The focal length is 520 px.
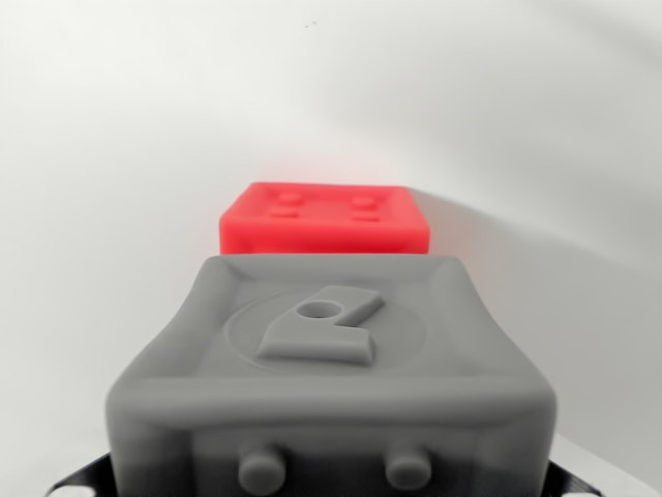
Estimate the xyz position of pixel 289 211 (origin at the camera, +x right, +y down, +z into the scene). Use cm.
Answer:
(-1.4, -1.1, 14.6)

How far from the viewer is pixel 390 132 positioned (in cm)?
17.6

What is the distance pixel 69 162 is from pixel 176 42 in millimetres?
54

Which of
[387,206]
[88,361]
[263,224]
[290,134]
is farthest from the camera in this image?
[88,361]

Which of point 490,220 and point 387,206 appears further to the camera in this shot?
point 490,220

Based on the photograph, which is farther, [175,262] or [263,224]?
[175,262]

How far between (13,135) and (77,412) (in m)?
0.106

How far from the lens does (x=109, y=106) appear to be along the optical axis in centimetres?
17.3

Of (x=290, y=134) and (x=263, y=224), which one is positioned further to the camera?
(x=290, y=134)

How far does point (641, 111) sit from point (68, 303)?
210mm

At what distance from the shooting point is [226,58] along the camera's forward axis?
0.554ft

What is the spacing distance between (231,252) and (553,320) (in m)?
0.127

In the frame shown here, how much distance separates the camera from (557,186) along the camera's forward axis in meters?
0.181

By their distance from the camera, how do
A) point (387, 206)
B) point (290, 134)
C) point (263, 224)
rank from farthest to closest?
point (290, 134)
point (387, 206)
point (263, 224)

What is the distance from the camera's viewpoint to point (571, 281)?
19.1cm

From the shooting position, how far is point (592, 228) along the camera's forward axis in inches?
7.30

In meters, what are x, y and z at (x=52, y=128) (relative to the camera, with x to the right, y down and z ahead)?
(-0.095, -0.040, 0.175)

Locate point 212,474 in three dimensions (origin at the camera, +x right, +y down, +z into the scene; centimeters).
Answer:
(-1.6, 2.9, 6.9)

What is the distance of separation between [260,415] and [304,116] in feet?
0.415

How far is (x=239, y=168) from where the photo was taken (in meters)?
0.179

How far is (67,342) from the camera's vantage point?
197 millimetres

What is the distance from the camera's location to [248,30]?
0.167 meters
